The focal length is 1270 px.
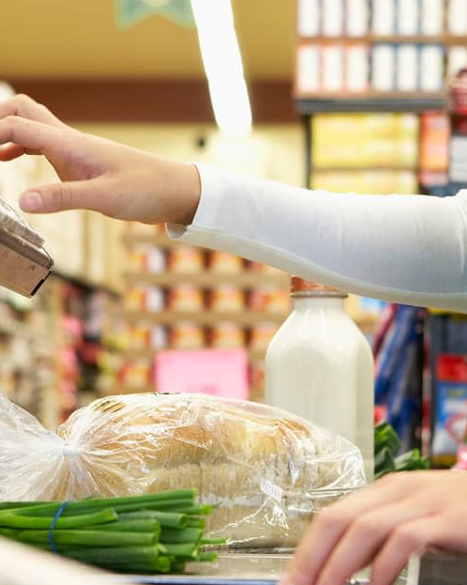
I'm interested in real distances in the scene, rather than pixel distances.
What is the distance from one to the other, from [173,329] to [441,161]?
3.88 meters

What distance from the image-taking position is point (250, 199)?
151cm

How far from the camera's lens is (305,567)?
34.4 inches

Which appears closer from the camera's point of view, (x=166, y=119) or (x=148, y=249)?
(x=148, y=249)

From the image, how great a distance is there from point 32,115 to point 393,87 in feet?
16.4

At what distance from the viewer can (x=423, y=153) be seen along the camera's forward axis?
6.43 meters

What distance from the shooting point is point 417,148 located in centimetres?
676

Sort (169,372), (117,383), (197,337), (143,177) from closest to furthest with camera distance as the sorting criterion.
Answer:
1. (143,177)
2. (169,372)
3. (197,337)
4. (117,383)

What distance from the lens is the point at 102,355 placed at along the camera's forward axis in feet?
44.5

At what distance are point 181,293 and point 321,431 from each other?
324 inches

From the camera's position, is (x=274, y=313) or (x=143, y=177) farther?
(x=274, y=313)

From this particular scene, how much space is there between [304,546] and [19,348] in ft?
32.6

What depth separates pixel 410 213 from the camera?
159 centimetres

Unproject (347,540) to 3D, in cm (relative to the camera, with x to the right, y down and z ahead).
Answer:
(8, 16, 83)

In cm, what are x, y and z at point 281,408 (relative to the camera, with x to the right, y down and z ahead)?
(7, 16, 177)

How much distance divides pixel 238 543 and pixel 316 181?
531 cm

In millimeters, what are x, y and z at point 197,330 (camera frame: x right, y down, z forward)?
(-276, 294, 9713)

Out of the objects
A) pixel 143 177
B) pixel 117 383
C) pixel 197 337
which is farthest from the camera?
pixel 117 383

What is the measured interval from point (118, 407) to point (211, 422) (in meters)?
0.11

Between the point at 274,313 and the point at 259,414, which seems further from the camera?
the point at 274,313

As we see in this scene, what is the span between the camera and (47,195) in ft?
3.87

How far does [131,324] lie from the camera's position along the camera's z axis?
9.58 meters

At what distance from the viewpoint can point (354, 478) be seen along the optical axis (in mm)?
1512
